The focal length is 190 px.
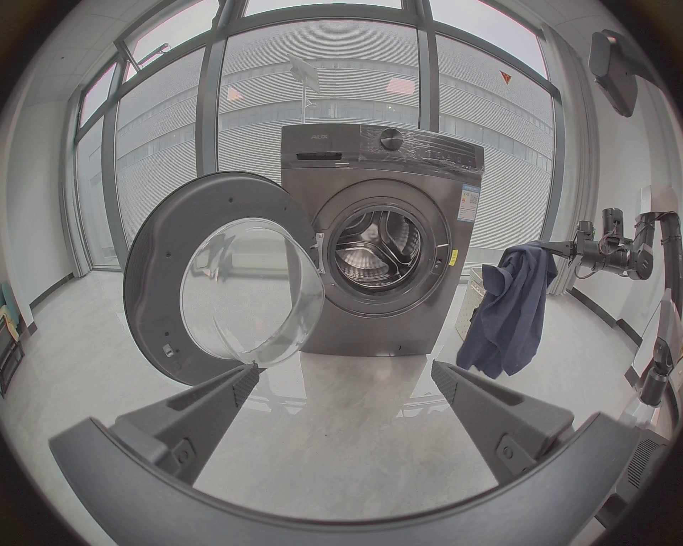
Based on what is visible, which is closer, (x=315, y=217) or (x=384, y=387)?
(x=315, y=217)

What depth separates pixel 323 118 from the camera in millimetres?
973

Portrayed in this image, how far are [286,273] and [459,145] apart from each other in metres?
0.574

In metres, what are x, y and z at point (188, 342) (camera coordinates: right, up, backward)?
(-0.254, -0.117, -0.241)

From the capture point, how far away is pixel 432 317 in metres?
0.644

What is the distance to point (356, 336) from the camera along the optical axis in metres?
0.693

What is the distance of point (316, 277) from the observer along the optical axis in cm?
41.3

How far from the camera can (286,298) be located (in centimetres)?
42.5

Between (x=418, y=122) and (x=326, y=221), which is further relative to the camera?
(x=418, y=122)

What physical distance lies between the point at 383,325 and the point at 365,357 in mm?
203

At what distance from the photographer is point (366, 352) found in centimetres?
73.3

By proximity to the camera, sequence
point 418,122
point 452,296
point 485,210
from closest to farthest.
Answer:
point 452,296 → point 418,122 → point 485,210

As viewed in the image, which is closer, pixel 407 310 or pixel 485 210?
pixel 407 310

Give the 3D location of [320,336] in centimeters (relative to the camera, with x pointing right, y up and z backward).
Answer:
(-8.3, -25.0, -70.3)

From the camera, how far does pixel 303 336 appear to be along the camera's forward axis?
39.9cm

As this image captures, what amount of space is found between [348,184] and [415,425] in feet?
2.562

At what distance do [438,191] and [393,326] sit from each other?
0.483 meters

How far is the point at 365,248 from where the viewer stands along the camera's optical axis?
0.837m

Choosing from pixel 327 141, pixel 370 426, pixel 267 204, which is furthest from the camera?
pixel 370 426

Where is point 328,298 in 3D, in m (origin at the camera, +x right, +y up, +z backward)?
(-0.046, -0.087, -0.629)

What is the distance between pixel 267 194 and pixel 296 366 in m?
0.657

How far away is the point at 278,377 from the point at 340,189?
2.309 ft

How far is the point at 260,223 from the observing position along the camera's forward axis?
32.7 cm
